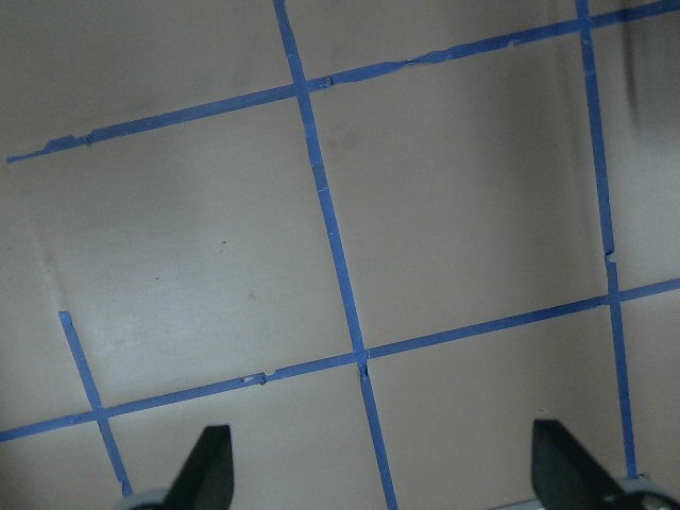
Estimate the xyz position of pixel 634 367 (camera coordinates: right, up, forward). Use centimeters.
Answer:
(27.9, -10.7, 46.9)

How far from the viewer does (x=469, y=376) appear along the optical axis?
18.28 inches

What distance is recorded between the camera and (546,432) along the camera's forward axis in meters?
0.135

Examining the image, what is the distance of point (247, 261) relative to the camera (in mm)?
433

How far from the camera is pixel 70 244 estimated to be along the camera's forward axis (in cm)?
42.3

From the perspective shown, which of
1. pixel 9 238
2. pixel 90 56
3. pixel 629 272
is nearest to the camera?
pixel 90 56

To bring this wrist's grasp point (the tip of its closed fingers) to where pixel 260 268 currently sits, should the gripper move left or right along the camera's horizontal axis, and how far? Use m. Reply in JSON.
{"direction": "left", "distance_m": 0.083}

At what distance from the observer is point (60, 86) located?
39.6 cm

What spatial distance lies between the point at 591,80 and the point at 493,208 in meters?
0.132

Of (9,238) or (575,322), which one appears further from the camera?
(575,322)

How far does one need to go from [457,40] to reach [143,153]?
273 mm

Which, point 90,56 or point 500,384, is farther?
point 500,384

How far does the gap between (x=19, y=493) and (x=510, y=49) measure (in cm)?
60.2

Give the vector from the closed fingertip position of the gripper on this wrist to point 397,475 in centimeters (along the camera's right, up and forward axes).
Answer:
(4.3, -15.8, 32.3)

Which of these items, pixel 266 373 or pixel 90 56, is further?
pixel 266 373

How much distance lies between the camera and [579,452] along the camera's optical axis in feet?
0.403

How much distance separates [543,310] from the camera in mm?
454

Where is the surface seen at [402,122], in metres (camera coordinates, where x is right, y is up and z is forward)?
(0.050, 0.111, 0.414)

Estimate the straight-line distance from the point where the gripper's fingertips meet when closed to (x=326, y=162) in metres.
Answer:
0.293

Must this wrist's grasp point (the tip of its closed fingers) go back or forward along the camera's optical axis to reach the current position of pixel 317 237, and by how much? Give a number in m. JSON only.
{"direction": "forward", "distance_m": 0.271}

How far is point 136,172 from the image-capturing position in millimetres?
413

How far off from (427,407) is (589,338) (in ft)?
0.538

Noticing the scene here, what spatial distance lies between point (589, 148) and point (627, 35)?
0.310ft

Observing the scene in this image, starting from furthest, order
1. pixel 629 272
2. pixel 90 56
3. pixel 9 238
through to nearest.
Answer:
pixel 629 272
pixel 9 238
pixel 90 56

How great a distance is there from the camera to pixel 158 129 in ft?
1.333

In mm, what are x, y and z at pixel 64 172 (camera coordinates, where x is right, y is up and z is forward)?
(-231, 69, 410)

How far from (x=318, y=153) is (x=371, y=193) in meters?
0.057
